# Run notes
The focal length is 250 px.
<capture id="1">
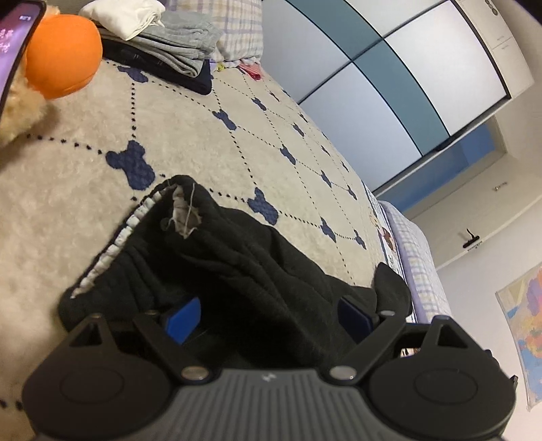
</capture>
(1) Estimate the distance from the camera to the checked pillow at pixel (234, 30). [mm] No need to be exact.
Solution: About 555 millimeters.
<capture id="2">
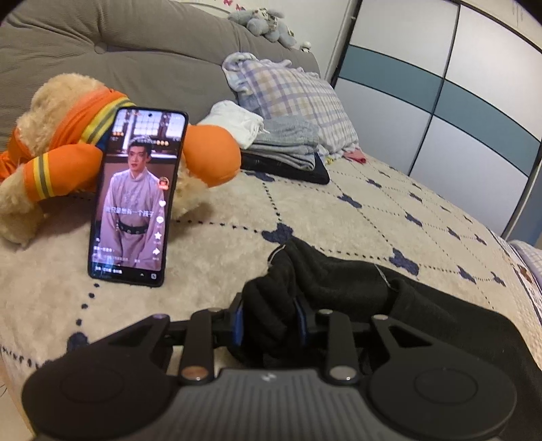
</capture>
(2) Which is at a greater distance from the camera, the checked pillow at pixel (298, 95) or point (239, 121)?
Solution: The checked pillow at pixel (298, 95).
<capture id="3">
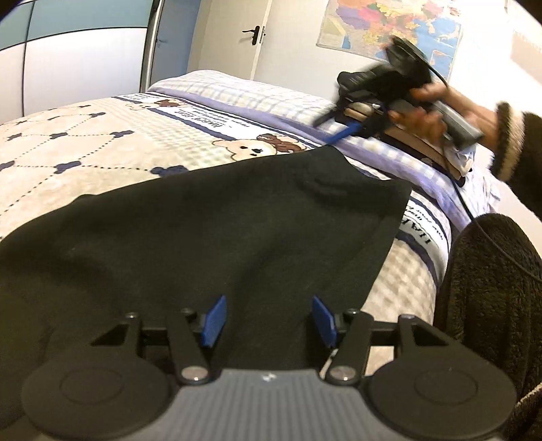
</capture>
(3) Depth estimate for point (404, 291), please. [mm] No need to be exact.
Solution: About 255 millimeters.
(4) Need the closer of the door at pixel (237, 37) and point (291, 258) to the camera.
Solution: Point (291, 258).
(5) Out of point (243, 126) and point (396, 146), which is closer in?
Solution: Point (396, 146).
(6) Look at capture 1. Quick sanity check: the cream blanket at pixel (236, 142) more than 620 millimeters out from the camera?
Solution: No.
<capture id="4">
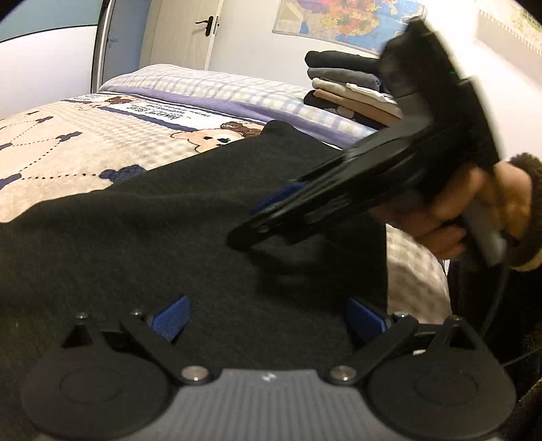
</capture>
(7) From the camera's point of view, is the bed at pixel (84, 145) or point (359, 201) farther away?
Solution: The bed at pixel (84, 145).
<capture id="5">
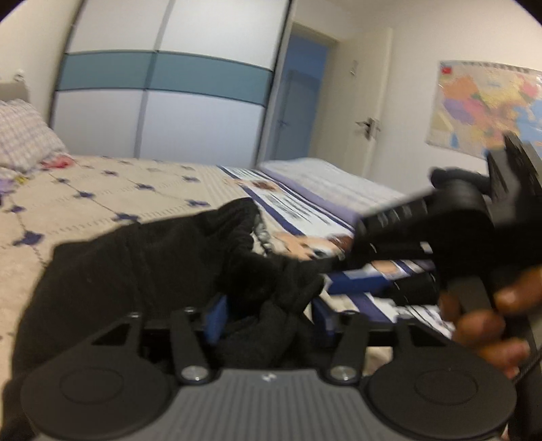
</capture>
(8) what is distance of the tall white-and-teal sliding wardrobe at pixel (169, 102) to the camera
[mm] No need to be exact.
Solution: About 1471 millimeters.
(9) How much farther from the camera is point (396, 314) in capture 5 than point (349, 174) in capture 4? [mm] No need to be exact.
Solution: 179 millimeters.
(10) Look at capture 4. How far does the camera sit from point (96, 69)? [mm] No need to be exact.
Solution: About 1091 millimeters.
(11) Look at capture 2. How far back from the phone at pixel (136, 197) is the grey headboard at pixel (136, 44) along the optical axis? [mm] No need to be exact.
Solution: About 163 millimeters.
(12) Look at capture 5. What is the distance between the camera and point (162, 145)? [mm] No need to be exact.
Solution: About 1577 millimeters.
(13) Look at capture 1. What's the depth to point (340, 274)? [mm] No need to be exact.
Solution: About 464 millimeters.
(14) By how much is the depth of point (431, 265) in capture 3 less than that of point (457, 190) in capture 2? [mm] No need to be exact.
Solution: 1059 millimeters.
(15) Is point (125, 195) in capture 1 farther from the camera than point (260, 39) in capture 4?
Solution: No.
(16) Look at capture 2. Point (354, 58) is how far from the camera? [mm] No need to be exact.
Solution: About 1456 millimeters.
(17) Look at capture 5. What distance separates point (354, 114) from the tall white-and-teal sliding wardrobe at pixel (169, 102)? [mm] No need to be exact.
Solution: About 1582 millimeters.
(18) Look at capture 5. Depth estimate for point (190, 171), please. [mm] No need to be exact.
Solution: About 1025 millimeters.
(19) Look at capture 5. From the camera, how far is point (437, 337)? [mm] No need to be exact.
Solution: About 70 millimeters.
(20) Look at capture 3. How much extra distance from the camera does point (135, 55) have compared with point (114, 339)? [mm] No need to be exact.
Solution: About 1126 millimeters.
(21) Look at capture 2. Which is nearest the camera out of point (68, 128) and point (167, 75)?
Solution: Point (68, 128).
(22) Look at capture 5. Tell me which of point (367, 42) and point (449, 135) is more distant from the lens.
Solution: Point (367, 42).
